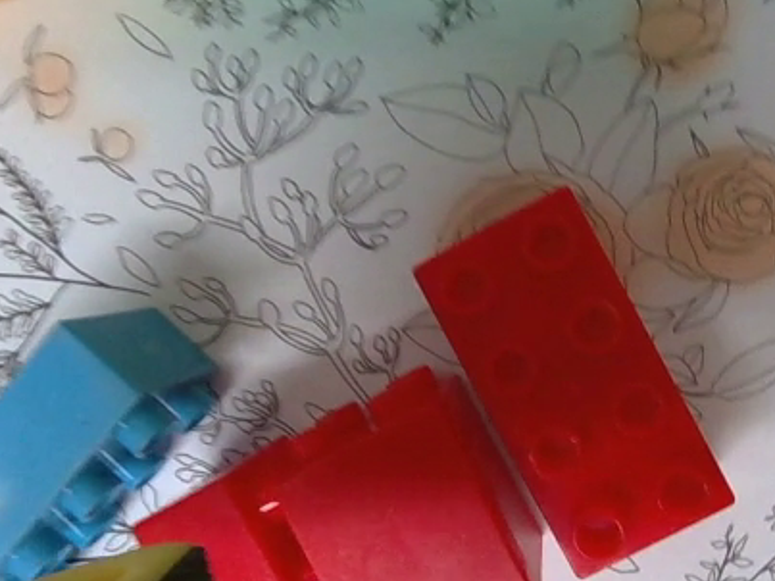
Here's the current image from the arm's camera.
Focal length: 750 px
In a list sorted by increasing x-coordinate, would an object exactly at the image centre come after or before the blue brick @ (x=37, y=472)?
Answer: After
Which half of the frame is the better place to drop a tool that must not touch the blue brick @ (x=37, y=472), left or right?
Answer: Right
